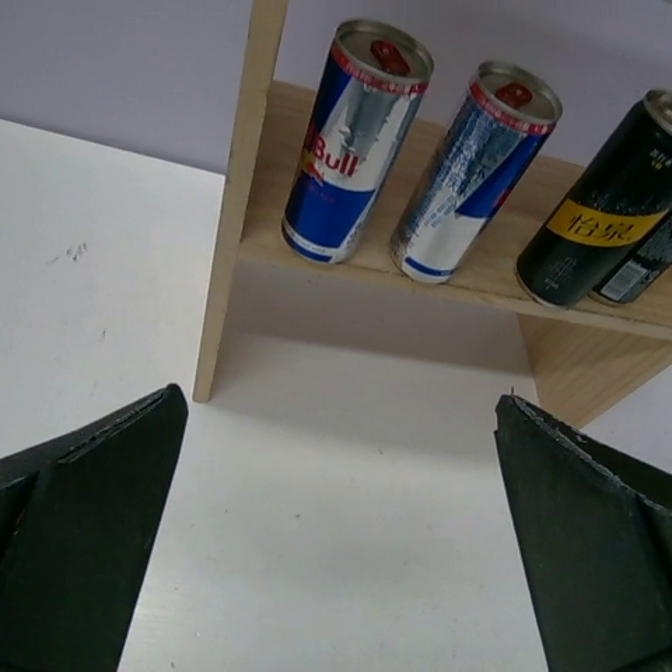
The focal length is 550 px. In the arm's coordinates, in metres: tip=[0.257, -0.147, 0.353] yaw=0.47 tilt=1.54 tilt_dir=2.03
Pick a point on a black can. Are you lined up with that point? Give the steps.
Black can: at (668, 143)
Spot straight below the gripper: (196, 625)
Error right in the image ≈ 0.173 m
Error up in the image ≈ 0.189 m
Image right, in the arm's axes = (cos(yaw), sin(yaw)) = (cos(0.47), sin(0.47)) = (0.892, 0.453)
Image up, in the arm's axes = (-sin(yaw), cos(yaw)) = (-0.453, 0.892)
Move = error right * image right + error up * image up = 0.173 * (0.892, 0.453) + 0.189 * (-0.453, 0.892) = (0.069, 0.247) m
New position = tip + move = (0.257, -0.147) + (0.069, 0.247) = (0.326, 0.100) m
Length of the move = sqrt(0.069^2 + 0.247^2) = 0.256 m
Lined up (within 0.02 m)? 0.256 >= 0.02, so no
